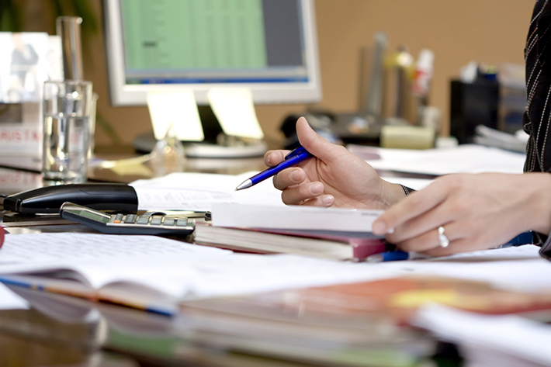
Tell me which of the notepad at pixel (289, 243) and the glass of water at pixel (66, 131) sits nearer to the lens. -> the notepad
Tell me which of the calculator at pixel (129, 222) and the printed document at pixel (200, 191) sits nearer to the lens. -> the calculator
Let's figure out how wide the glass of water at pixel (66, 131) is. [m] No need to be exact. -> My estimate is 0.06 meters.
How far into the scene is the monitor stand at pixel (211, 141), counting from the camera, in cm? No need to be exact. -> Its depth is about 194 centimeters.
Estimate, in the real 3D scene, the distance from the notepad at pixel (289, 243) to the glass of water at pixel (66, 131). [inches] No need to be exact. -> approx 22 inches
